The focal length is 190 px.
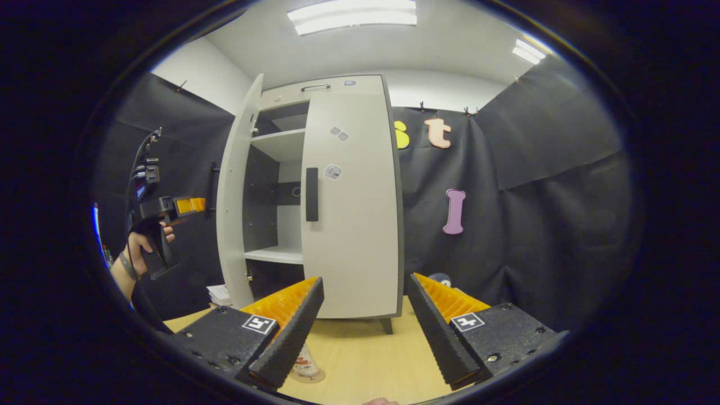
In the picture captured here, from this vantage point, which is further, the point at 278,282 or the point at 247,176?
the point at 278,282

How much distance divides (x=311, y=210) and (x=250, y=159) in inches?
13.83

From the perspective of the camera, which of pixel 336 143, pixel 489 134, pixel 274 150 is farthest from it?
pixel 489 134

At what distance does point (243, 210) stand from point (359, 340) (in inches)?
25.96

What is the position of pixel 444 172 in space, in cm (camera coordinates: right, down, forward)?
(51.7, -24.3, 101.1)

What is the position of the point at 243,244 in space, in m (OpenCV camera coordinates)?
(-0.391, 0.143, 0.496)

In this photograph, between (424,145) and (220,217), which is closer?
(220,217)

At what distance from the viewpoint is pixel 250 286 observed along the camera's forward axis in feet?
1.582

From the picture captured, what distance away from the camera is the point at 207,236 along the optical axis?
2.585 ft

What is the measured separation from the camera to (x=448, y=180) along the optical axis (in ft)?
3.283

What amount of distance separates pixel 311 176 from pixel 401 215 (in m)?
0.272

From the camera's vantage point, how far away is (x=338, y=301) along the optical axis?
45.0 cm

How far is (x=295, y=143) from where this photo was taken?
1.962 ft

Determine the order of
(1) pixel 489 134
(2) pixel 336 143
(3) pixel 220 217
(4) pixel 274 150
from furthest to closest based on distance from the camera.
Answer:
(1) pixel 489 134 → (4) pixel 274 150 → (2) pixel 336 143 → (3) pixel 220 217

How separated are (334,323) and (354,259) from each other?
0.415m

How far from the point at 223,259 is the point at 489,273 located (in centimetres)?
136.2

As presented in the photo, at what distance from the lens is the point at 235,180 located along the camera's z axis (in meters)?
0.441

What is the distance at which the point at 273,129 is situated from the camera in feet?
2.187

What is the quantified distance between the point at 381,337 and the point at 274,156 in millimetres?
937

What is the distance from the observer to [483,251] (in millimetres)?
919

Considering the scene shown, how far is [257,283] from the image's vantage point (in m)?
0.534

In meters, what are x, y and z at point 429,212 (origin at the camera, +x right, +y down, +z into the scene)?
(0.405, 0.035, 1.004)
